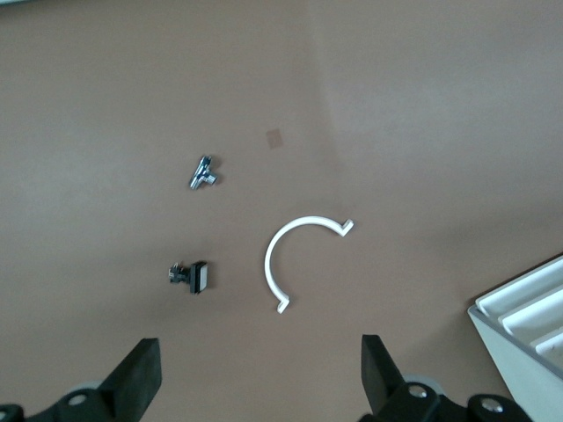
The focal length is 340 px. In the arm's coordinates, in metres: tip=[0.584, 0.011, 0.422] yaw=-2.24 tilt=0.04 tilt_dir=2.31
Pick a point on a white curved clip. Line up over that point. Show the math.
White curved clip: at (329, 223)
Where the gripper would land: (280, 219)
Offset right in the picture ≈ 0.083 m
Offset up in the picture ≈ -0.007 m
Picture right, in the arm's axes = (cos(yaw), sin(yaw)) = (cos(-2.24), sin(-2.24)) = (-0.620, -0.784)
Picture up, in the arm's axes = (-sin(yaw), cos(yaw)) = (0.784, -0.620)
Move = offset right × picture right + offset up × picture up = 0.083 × (-0.620, -0.784) + (-0.007) × (0.784, -0.620) = (-0.057, -0.061) m
New position = tip + move = (0.584, 0.011) + (-0.057, -0.061) = (0.527, -0.050) m
Length of the move = √((-0.057)² + (-0.061)²) = 0.083 m
Lined up already (within 0.02 m)? 0.083 ≥ 0.02, so no
